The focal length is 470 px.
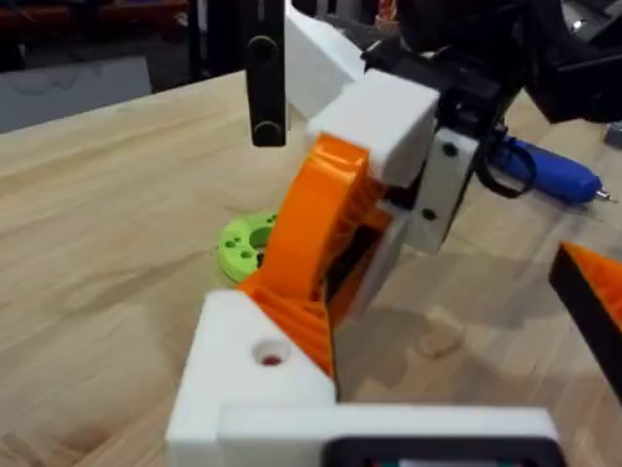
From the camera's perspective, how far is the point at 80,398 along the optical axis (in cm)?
30.8

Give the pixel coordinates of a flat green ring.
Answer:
[247,244]

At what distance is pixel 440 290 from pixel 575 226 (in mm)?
217

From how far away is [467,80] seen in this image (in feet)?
0.65

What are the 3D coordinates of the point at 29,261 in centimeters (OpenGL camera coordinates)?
(-23.1, -2.3, -40.2)

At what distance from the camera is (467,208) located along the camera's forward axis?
53.1 centimetres

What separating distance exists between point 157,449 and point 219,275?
0.15 metres

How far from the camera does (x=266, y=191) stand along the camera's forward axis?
51.9 centimetres

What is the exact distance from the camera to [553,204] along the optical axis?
0.56m

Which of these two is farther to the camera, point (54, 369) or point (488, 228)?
point (488, 228)

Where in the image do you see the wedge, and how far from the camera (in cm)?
(311,227), 13.4 cm

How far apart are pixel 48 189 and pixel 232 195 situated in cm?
17.8

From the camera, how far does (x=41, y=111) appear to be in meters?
1.41

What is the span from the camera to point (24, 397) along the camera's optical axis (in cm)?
30.7

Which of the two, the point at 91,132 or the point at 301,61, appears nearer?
the point at 301,61

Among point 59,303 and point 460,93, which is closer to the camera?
point 460,93

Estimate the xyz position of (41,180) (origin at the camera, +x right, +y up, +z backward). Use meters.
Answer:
(-0.272, 0.053, -0.495)

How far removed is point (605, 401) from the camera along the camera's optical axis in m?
0.34

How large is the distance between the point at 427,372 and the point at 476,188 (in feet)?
0.97
